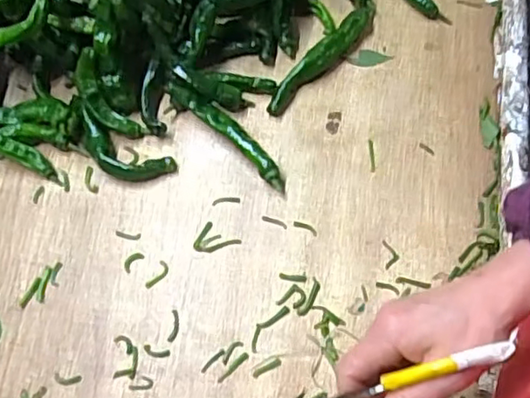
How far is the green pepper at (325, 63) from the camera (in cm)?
63.5
